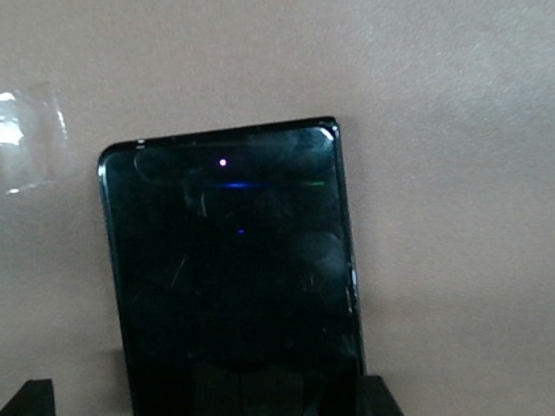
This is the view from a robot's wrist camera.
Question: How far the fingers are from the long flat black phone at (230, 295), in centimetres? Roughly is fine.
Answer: About 4 centimetres from the long flat black phone at (230, 295).

